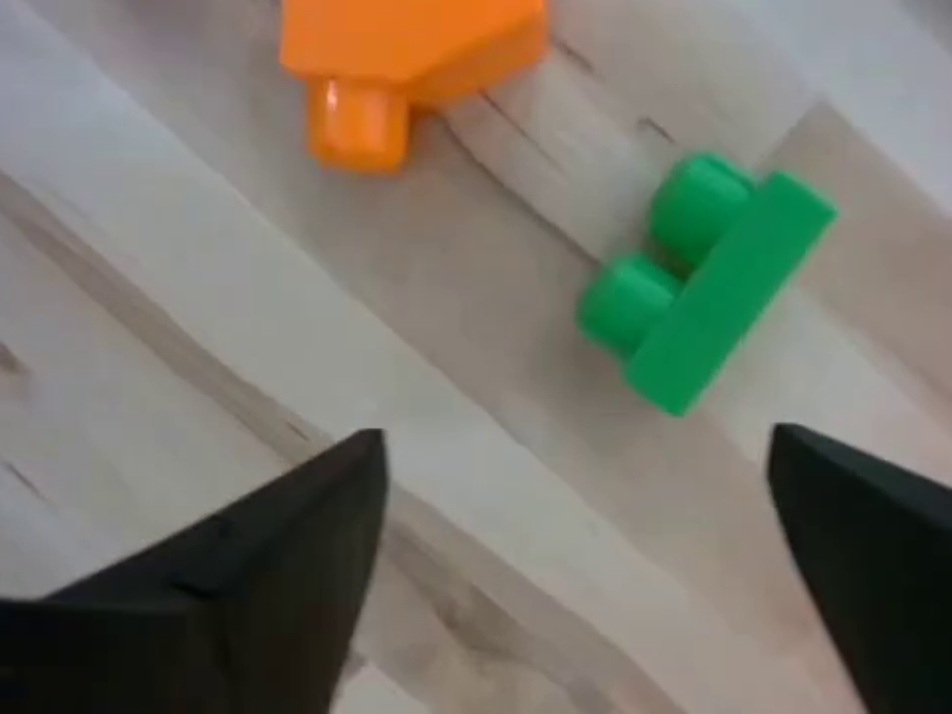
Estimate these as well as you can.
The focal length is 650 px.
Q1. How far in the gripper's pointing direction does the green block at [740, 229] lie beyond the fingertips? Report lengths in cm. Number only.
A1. 6.2

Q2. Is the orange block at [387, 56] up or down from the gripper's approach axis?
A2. up

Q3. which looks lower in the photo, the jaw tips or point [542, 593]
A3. point [542, 593]

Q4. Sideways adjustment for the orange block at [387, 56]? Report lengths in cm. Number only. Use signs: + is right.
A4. -4.6

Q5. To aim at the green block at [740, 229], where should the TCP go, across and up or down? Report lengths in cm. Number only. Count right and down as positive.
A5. [4.0, -2.8]

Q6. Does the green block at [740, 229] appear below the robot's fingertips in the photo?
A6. no

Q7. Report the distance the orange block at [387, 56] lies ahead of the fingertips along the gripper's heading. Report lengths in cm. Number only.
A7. 7.4

